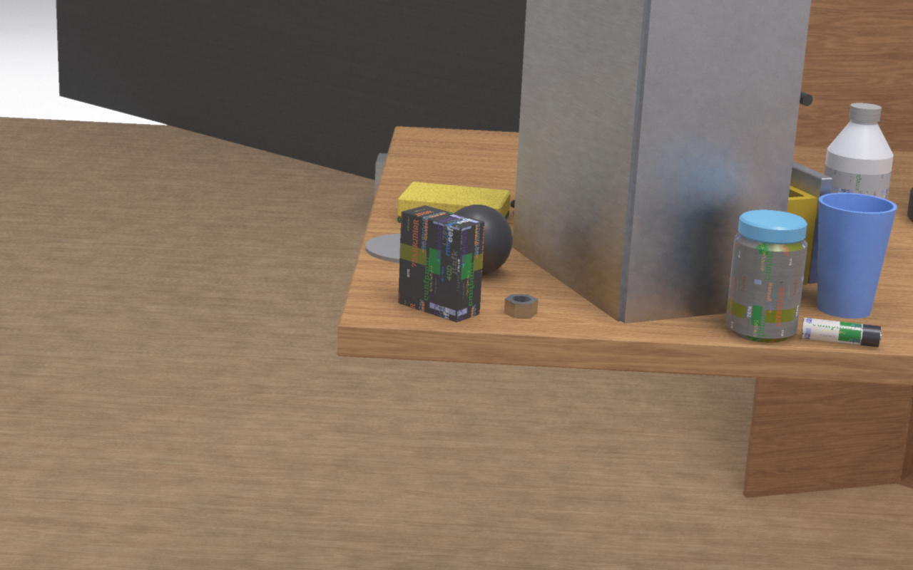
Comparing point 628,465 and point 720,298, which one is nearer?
point 720,298

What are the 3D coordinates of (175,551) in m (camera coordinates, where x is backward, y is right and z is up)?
(-2.899, -0.510, -0.484)

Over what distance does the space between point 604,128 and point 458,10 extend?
12.356ft

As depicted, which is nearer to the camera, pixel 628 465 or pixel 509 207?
pixel 509 207

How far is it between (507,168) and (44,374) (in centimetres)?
207.2

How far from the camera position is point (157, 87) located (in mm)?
6117

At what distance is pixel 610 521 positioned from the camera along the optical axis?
3.10 m

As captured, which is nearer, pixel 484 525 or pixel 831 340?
pixel 831 340

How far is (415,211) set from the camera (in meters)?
1.39

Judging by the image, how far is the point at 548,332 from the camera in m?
1.36

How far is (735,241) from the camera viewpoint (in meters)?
1.36

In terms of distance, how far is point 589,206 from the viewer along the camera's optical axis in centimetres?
143.0

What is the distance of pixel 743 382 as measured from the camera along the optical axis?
382.5cm

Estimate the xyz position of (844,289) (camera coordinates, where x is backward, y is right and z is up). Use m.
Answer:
(-1.423, 0.346, -0.004)

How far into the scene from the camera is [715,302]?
4.668 ft

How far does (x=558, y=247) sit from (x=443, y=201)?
0.629 feet

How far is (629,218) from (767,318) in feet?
0.47
